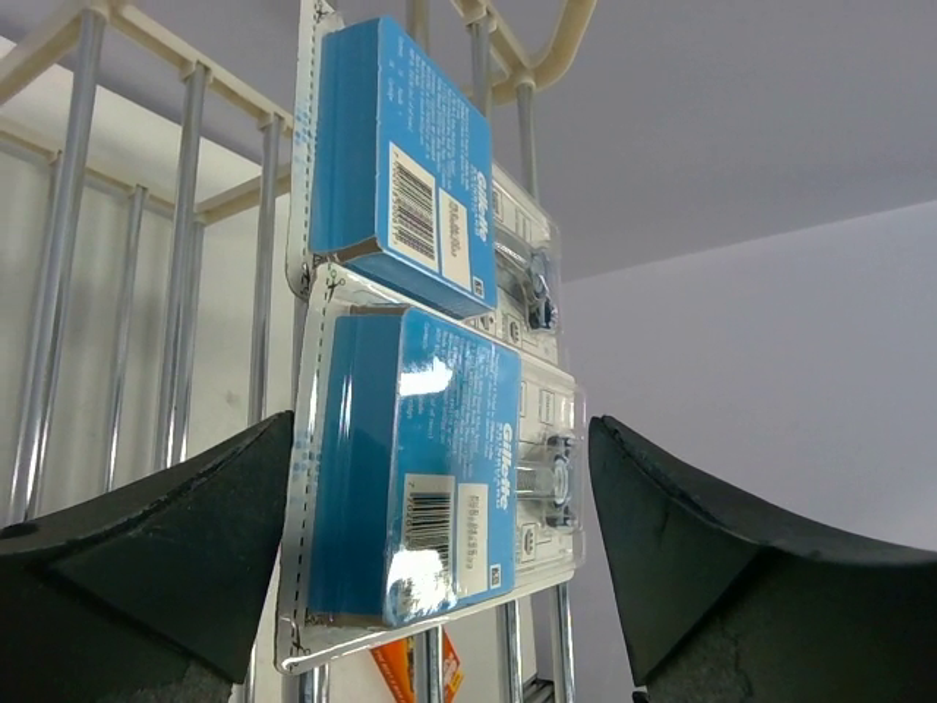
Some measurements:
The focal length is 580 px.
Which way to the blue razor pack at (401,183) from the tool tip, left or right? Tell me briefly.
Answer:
Compared with the jaws, the blue razor pack at (401,183) is off to the left.
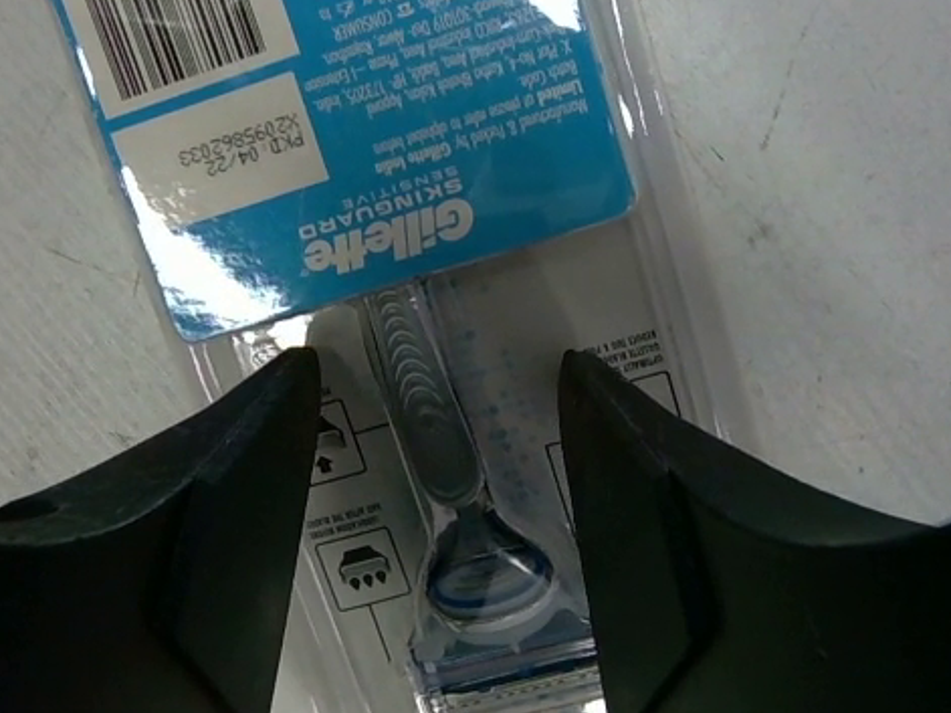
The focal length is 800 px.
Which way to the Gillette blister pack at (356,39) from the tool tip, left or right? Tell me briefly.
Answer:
Compared with the jaws, the Gillette blister pack at (356,39) is off to the left.
